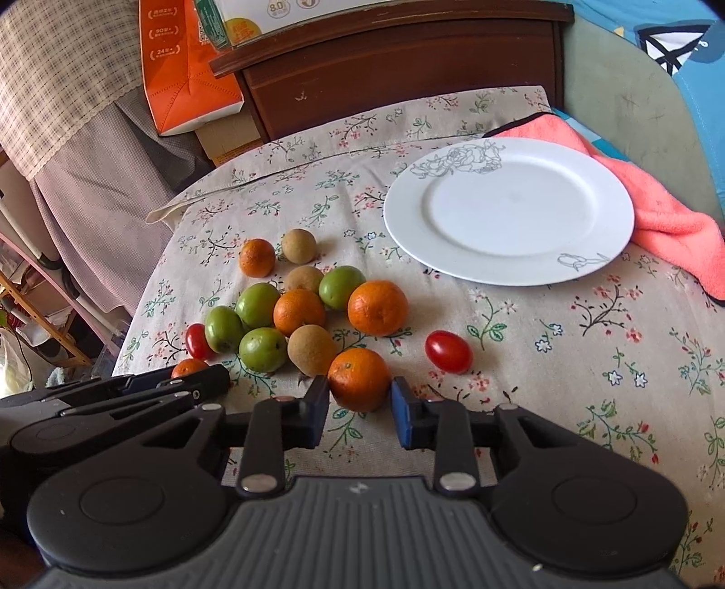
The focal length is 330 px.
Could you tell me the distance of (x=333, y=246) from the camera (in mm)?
265

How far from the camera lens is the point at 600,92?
0.286 metres

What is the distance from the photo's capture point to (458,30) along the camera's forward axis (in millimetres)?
303

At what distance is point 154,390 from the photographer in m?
0.132

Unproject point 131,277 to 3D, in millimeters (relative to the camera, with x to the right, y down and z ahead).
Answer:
(-439, -54, 547)

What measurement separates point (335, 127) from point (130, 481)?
416mm

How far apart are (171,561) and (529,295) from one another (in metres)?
0.209

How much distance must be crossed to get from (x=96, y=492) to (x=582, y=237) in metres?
0.262

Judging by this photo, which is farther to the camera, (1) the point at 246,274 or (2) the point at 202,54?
(2) the point at 202,54

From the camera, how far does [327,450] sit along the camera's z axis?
0.162 metres

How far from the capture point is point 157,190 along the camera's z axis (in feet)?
1.598

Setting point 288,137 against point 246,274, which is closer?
point 246,274

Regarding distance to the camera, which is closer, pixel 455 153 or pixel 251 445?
pixel 251 445

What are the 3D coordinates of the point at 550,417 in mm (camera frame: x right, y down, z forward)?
(95, 55, 140)

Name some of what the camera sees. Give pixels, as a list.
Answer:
- coral-pink towel (671, 222)

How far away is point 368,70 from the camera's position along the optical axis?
13.78 inches

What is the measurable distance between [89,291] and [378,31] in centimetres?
73.6

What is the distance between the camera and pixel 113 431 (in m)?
0.087
